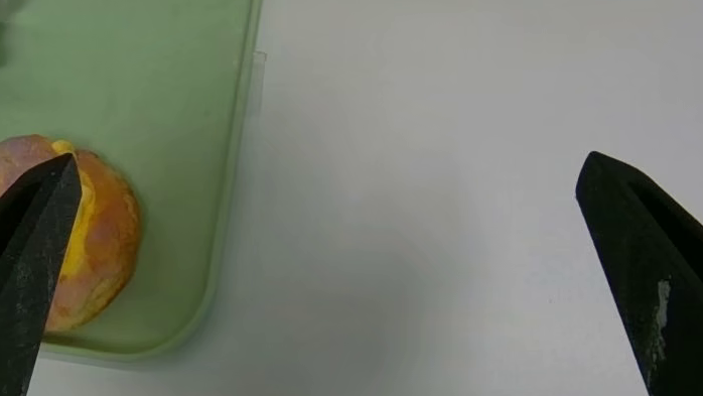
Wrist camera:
- the surface at x=237, y=20 depth from viewpoint (millimetres): 294
- the surface at x=25, y=247 depth from viewpoint (millimetres): 87
- the surface at x=678, y=292 depth from viewpoint (millimetres): 91
- the surface at x=108, y=213 depth from viewpoint (millimetres): 234
- the surface at x=134, y=115 depth from viewpoint (millimetres): 283
- the surface at x=604, y=200 depth from viewpoint (millimetres): 111
- distance from camera to the surface at x=49, y=58 (millimetres): 294
